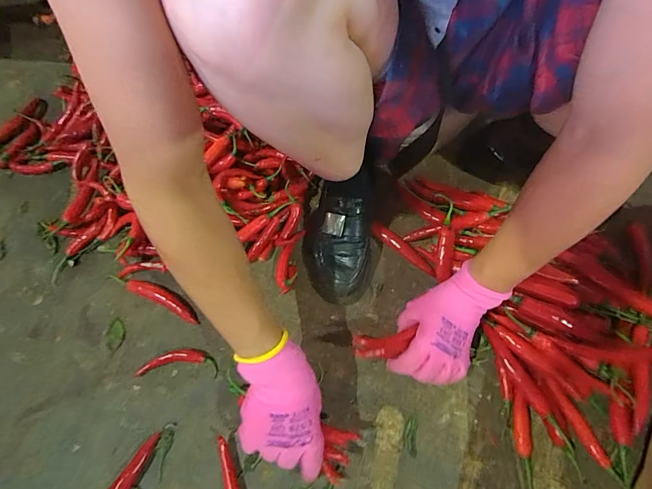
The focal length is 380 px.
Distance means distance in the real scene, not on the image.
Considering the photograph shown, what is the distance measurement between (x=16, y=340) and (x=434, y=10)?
0.69m

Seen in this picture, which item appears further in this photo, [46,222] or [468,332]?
[46,222]

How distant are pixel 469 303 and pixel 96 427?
500 millimetres

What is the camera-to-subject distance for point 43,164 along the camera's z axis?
0.68m

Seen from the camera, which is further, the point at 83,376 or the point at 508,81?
the point at 83,376

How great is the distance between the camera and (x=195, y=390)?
51.4 centimetres

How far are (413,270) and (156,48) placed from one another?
437mm

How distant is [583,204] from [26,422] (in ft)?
2.28

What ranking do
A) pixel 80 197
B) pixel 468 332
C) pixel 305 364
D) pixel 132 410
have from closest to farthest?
pixel 305 364
pixel 468 332
pixel 132 410
pixel 80 197

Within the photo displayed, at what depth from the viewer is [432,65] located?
0.41 m

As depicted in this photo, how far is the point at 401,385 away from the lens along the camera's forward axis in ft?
1.66

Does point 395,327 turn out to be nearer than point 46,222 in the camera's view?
Yes

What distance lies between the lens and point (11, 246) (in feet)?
2.06

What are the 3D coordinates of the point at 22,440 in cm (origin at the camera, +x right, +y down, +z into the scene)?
(-39.4, 25.5, 50.0)

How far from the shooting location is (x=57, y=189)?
0.66m

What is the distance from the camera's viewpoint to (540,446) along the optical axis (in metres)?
0.47

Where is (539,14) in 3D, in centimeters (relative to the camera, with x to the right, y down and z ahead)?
(20.8, -22.4, 37.4)

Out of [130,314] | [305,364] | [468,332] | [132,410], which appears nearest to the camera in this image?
[305,364]

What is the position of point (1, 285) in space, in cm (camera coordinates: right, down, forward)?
(-50.8, 6.4, 60.1)

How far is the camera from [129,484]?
467mm

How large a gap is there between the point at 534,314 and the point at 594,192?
8.46 inches

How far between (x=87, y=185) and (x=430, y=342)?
596 mm

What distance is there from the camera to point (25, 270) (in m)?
0.61
